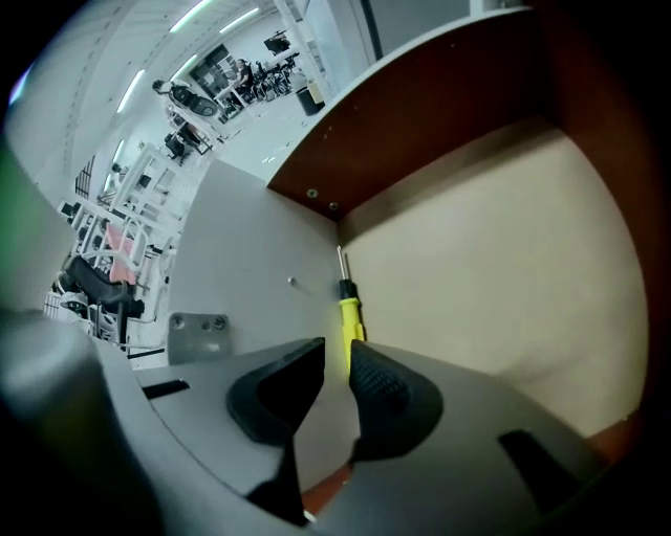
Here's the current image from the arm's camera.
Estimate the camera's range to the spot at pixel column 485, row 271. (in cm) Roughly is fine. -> 10
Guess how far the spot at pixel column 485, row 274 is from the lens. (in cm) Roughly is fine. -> 10
